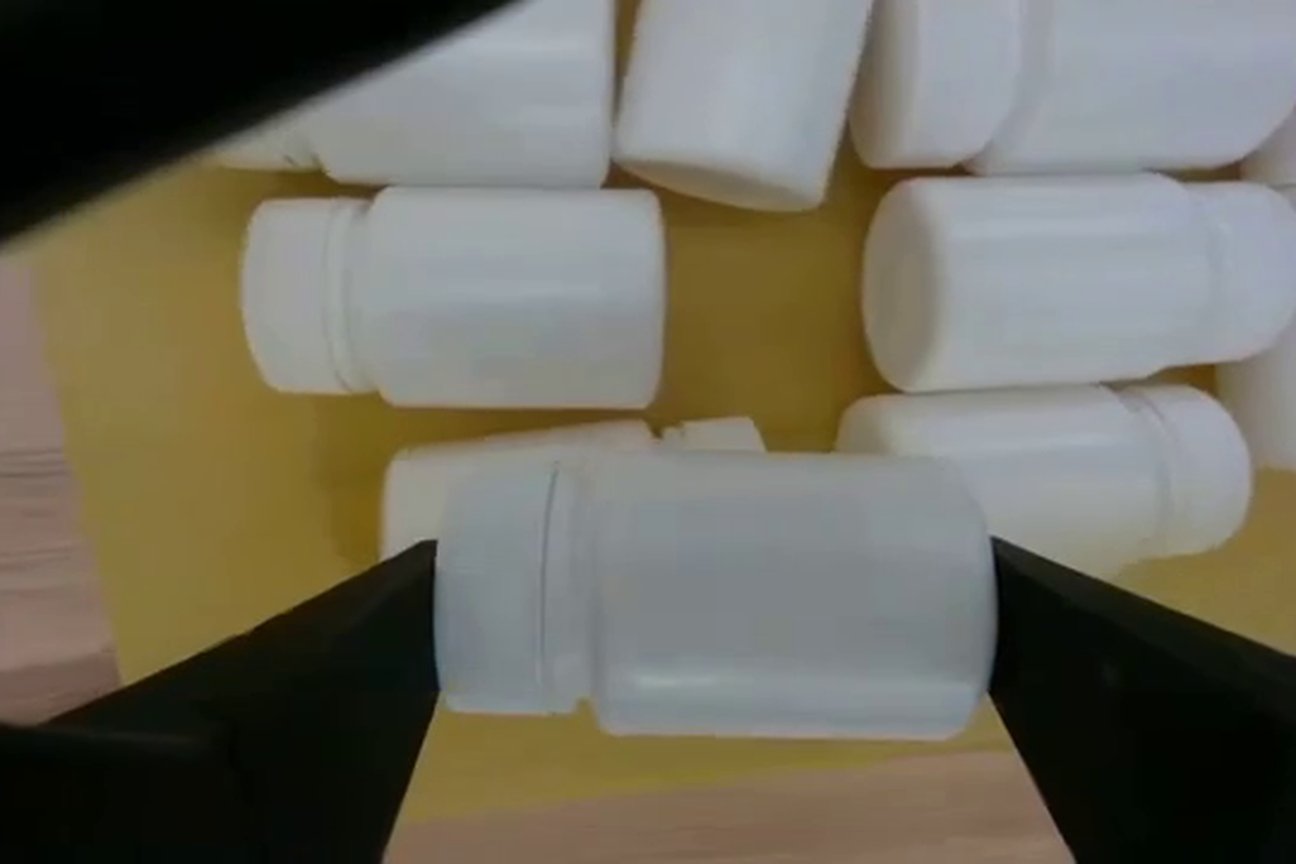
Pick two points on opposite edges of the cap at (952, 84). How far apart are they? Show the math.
True span ≈ 2.6 cm
Edges: (860, 84), (1016, 84)
Span in the image = 1016 - 860 = 156 px
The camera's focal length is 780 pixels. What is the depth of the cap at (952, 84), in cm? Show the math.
Depth = focal length · true span / span in the image = 780 · 2.6 / 156 = 13.0 cm
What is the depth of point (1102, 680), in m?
0.077
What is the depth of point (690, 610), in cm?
9.5
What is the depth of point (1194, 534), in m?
0.148
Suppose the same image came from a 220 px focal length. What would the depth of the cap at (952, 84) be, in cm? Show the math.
Depth = focal length · true span / span in the image = 220 · 2.6 / 156 = 3.7 cm
